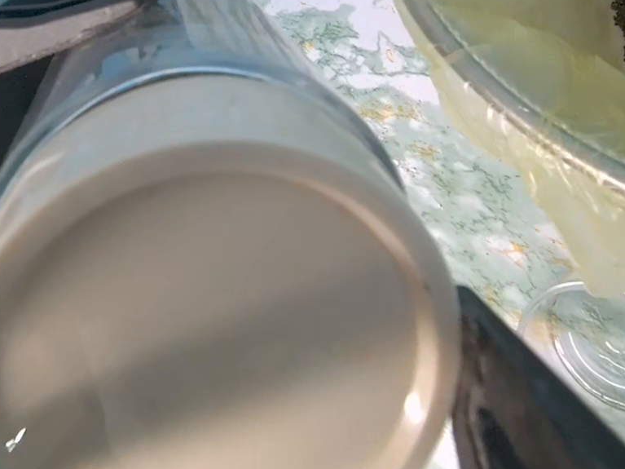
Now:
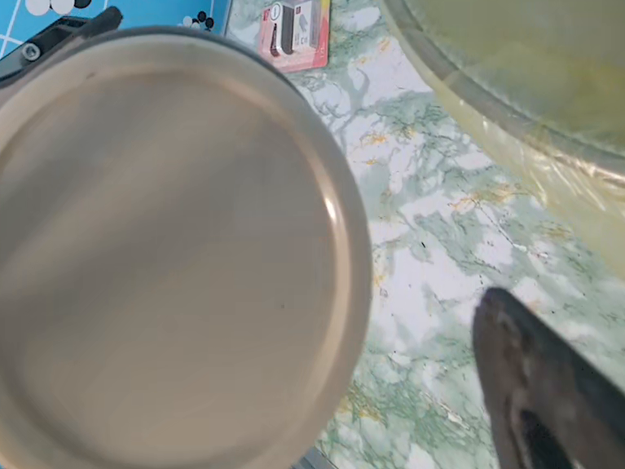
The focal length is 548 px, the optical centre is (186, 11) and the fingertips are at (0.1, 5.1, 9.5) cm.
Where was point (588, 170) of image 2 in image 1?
[598, 177]
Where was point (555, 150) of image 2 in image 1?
[563, 151]
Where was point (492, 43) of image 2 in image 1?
[488, 19]
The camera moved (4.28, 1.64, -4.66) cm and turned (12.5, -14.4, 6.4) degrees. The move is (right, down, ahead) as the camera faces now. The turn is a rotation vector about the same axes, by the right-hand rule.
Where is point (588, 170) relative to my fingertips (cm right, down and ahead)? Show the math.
Match in image 1: (598, 177)
Lens distortion: small
Corrected for the turn = (598, 177) rotated by (-12.5, 14.4, -6.4) degrees = (974, 317)
Parallax in x = 974 - 588 = 386 px
Pixels from centre = 974 - 186 = 788 px
Depth = (focal length * move right - pixels from centre * move ahead) / parallax = (548 * 4.28 - 788 * (-4.66)) / 386 = (2345.44 - (-3672.08)) / 386 = 6017.52 / 386 = 15.6 cm
Right of the camera ≈ 11.4 cm
Down from the camera ≈ 4.2 cm
Offset = (right, down, depth) - fingertips = (11.4, 4.2, 15.6) - (0.1, 5.1, 9.5) = (11.3, -0.9, 6.1) cm
If I closed now, would that point be between the fingertips? no
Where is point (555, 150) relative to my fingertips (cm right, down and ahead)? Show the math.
Match in image 1: (563, 151)
Lens distortion: small
Corrected for the turn = (563, 151) rotated by (-12.5, 14.4, -6.4) degrees = (897, 278)
Parallax in x = 897 - 555 = 342 px
Pixels from centre = 897 - 186 = 711 px
Depth = (focal length * move right - pixels from centre * move ahead) / parallax = (548 * 4.28 - 711 * (-4.66)) / 342 = (2345.44 - (-3313.26)) / 342 = 5658.7 / 342 = 16.5 cm
Right of the camera ≈ 11.1 cm
Down from the camera ≈ 3.9 cm
Offset = (right, down, depth) - fingertips = (11.1, 3.9, 16.5) - (0.1, 5.1, 9.5) = (11.0, -1.2, 7.0) cm
If I closed now, would that point be between the fingertips? no
